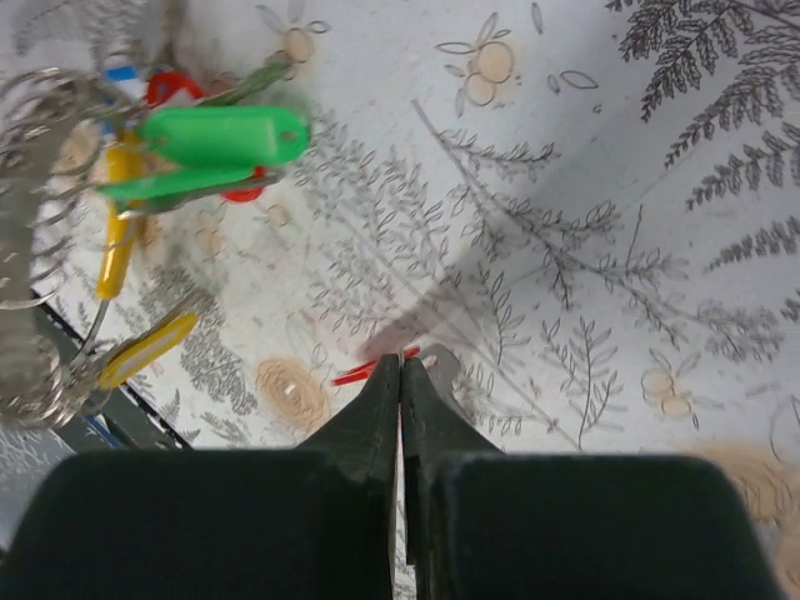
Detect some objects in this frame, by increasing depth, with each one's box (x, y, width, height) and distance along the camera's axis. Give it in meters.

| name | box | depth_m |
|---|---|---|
| green plastic clip | [95, 168, 157, 46] | 0.148 |
| green plastic clip | [140, 106, 170, 63] | 0.151 |
| yellow handled tool | [95, 131, 49, 170] | 0.162 |

